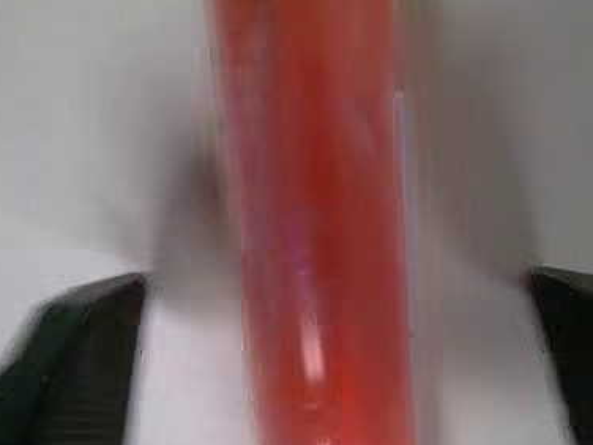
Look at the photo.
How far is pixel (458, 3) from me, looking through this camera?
About 0.095 m
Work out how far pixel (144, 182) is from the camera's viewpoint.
About 0.106 m
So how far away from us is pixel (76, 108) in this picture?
About 0.104 m
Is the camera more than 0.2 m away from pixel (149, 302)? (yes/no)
No
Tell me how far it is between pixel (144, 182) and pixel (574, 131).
About 0.070 m
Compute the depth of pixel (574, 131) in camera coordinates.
About 0.100 m
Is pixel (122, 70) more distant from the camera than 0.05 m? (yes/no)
Yes
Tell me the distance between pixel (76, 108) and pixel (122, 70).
About 0.010 m
